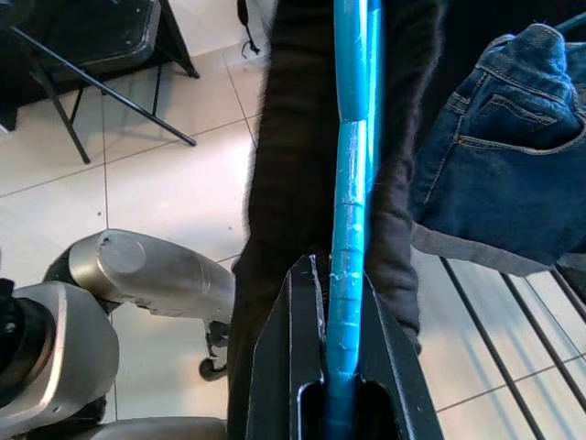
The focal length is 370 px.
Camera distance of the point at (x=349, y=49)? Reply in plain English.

From the viewpoint of this photo, the point at (x=349, y=49) is 8.9 cm away.

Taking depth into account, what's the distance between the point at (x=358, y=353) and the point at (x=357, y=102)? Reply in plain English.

Between the point at (x=358, y=353) and the point at (x=357, y=102), the distance is 5.8 cm.

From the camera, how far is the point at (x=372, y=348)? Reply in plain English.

The picture puts the point at (x=372, y=348) at a depth of 6.9 cm.

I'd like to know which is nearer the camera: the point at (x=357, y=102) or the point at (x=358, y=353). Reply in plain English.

Comparing the point at (x=357, y=102) with the point at (x=358, y=353), the nearer to the camera is the point at (x=358, y=353).

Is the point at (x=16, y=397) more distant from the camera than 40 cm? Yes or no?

No

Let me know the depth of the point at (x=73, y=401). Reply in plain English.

Relative to the camera, the point at (x=73, y=401) sits at a depth of 31.5 cm.

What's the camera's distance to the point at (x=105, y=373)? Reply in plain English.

The point at (x=105, y=373) sits 35.9 cm from the camera.

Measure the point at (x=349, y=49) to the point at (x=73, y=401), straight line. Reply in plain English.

The estimated distance from the point at (x=73, y=401) to the point at (x=349, y=49) is 36.3 cm.

